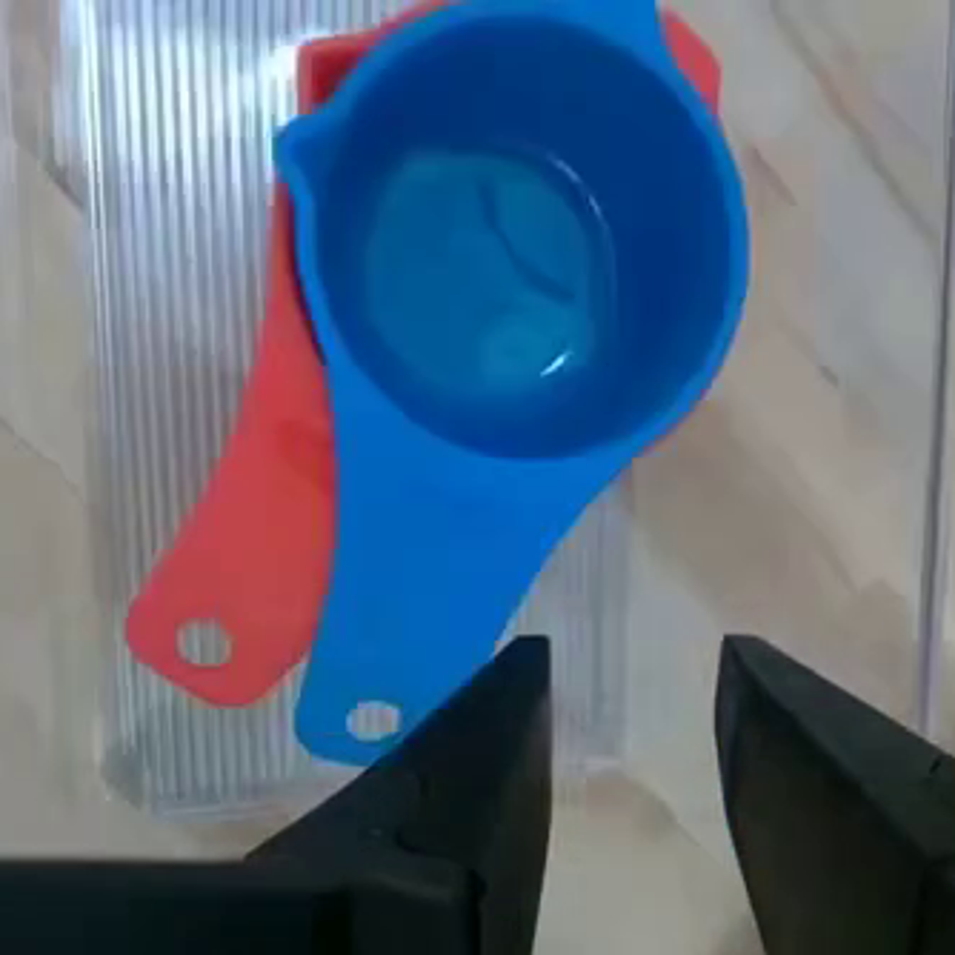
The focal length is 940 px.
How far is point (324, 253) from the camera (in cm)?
15.3
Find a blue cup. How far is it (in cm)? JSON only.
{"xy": [513, 172], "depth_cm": 19.1}
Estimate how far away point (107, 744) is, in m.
0.212
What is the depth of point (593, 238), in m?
0.197
